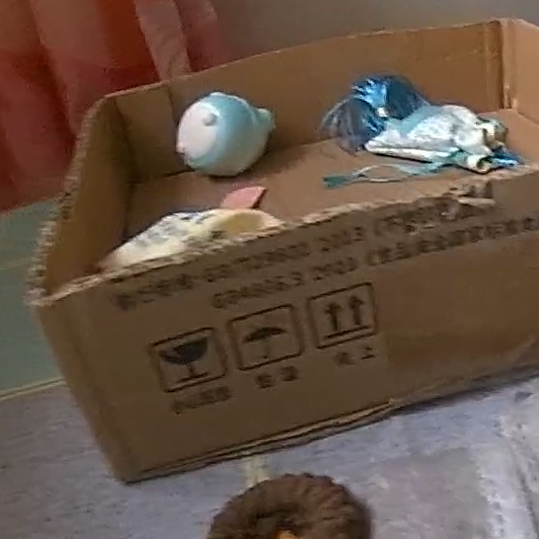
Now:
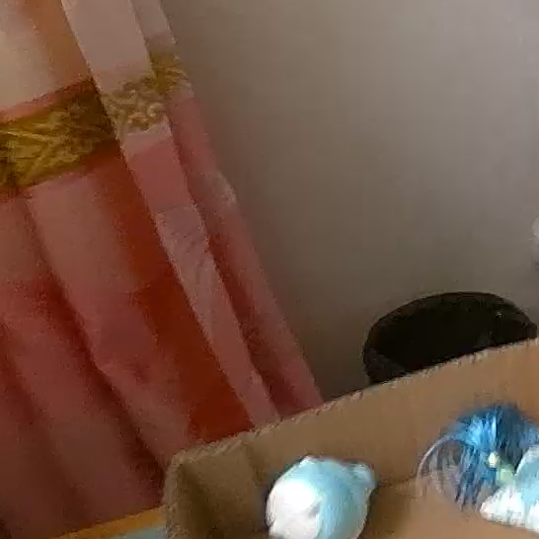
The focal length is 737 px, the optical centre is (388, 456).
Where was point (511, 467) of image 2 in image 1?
[398, 119]
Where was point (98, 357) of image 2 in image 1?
[72, 121]
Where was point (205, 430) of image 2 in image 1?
hidden
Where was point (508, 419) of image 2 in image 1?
[400, 87]
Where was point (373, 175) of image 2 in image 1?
[354, 25]
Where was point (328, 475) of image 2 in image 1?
[231, 101]
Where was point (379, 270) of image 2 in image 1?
hidden
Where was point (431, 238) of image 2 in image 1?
hidden
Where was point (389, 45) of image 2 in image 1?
out of view
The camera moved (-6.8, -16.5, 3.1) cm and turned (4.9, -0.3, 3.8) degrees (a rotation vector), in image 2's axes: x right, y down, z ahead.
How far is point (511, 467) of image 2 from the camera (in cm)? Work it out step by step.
Same point in image 1: (398, 119)
Lens distortion: too large to triangulate
Depth ~ 37.5 cm
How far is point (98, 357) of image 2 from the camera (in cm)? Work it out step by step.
Same point in image 1: (72, 121)
Lens distortion: too large to triangulate
Depth ~ 61.3 cm
